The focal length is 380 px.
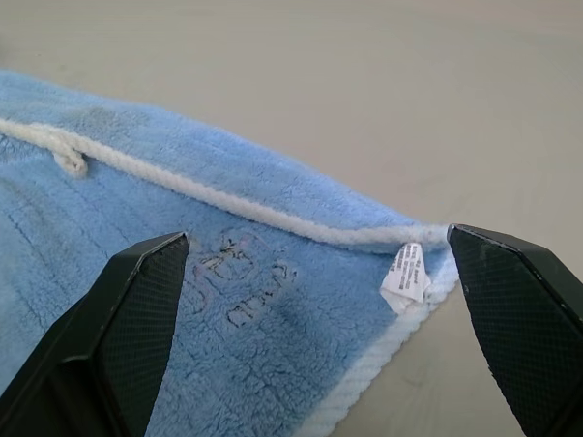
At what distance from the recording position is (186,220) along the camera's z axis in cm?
18.5

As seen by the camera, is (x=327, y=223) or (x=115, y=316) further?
(x=327, y=223)

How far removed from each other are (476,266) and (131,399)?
7.9 centimetres

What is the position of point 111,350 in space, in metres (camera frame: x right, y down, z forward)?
(-0.029, 0.021, 0.061)

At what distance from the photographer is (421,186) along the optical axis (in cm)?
20.8

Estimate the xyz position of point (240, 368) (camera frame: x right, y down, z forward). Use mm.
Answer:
(-18, 53, 134)

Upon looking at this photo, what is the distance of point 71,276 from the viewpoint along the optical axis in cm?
16.3

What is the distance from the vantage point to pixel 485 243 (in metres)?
0.087

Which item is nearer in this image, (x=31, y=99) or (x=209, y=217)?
(x=209, y=217)

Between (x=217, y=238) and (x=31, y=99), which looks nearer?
(x=217, y=238)

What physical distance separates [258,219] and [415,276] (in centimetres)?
7.5

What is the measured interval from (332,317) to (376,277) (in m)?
0.028

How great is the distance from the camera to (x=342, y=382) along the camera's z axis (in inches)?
5.23

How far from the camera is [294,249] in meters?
0.173

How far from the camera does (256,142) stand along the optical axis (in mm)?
236

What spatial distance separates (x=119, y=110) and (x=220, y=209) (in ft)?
0.362

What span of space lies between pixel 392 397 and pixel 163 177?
5.91 inches

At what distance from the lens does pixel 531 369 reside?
0.231 feet

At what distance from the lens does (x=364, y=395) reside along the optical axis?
13.2 cm

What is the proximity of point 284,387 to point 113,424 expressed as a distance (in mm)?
76

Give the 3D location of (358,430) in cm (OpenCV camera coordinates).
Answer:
(2.2, 7.0, 12.4)

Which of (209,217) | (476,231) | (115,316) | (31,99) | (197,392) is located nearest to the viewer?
(115,316)

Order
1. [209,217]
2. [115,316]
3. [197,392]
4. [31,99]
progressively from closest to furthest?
[115,316] → [197,392] → [209,217] → [31,99]
